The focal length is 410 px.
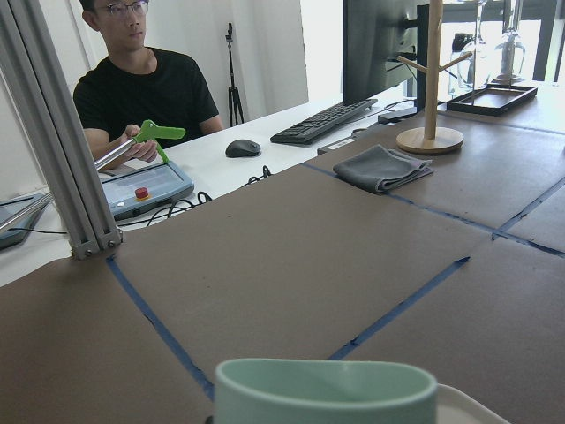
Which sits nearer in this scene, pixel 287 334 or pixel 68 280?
pixel 287 334

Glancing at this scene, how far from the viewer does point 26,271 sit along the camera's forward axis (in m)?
0.780

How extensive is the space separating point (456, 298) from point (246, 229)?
0.307m

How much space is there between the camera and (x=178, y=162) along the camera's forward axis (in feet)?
3.994

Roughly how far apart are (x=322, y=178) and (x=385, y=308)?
0.359m

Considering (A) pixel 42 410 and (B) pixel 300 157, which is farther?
(B) pixel 300 157

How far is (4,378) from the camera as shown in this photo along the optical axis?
405mm

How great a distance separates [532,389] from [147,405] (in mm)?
321

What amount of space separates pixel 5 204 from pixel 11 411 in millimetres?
818

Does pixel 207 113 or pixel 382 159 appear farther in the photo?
pixel 207 113

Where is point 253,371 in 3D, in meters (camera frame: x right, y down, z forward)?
(-0.012, 0.067, 0.176)

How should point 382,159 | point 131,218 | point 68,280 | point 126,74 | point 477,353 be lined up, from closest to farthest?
point 477,353 < point 68,280 < point 382,159 < point 131,218 < point 126,74

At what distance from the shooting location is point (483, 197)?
2.016 ft

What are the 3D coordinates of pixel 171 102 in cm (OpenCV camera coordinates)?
(-38.8, -38.9, 143.4)

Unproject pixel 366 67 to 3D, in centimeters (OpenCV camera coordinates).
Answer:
(21.2, -37.1, 103.7)

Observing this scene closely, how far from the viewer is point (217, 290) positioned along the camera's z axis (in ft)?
1.617

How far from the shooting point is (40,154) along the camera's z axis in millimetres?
509

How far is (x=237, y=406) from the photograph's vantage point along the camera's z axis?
14.7 centimetres

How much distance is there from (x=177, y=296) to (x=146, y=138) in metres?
0.668

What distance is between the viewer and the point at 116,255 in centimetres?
59.0

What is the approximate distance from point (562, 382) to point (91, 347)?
440mm

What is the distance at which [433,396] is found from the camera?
189 mm

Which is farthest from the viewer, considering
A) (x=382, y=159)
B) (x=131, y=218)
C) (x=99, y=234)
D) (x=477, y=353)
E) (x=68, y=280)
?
(x=131, y=218)
